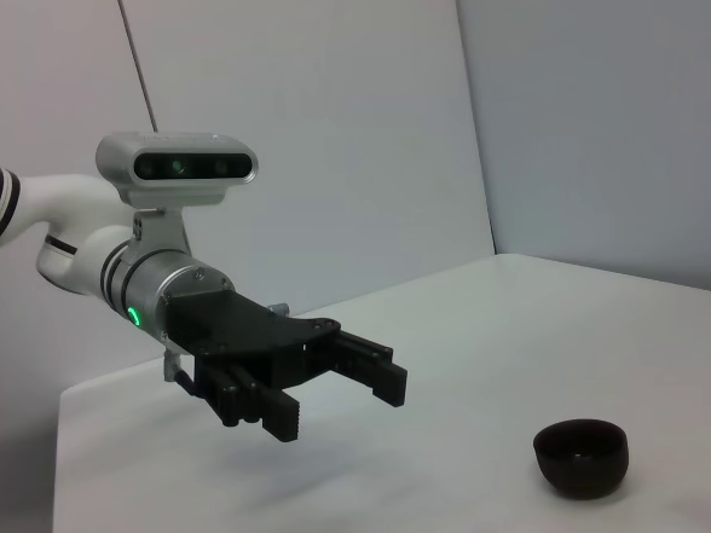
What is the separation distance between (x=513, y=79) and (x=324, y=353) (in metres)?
0.558

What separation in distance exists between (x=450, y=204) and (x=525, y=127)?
141mm

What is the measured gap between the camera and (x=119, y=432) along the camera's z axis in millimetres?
642

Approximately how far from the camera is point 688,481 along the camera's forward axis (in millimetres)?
402

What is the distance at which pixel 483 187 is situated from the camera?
97.0 centimetres

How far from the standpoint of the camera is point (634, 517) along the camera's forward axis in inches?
14.98

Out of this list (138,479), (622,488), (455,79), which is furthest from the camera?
(455,79)

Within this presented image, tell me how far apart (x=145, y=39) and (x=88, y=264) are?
37.2 cm

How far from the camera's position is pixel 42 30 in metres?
0.747

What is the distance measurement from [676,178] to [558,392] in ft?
0.951

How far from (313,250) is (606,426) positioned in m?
0.523

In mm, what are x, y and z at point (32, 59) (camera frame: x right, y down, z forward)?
(-327, -209, 747)

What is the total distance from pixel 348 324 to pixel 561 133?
1.050 ft

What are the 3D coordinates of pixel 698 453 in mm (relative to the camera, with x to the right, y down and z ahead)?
(198, 109, 428)

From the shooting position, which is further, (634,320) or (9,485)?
(9,485)

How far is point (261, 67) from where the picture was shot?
832 millimetres

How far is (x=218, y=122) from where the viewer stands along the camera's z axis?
0.825m

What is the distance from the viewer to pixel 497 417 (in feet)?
1.714

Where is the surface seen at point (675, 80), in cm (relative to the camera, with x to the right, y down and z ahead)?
(29.1, -17.0, 67.6)

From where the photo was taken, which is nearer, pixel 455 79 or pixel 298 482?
pixel 298 482

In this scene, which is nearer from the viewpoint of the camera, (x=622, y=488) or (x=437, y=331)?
(x=622, y=488)

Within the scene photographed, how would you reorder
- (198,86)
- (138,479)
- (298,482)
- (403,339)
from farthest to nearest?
(198,86)
(403,339)
(138,479)
(298,482)

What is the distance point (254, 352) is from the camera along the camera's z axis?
0.391 m
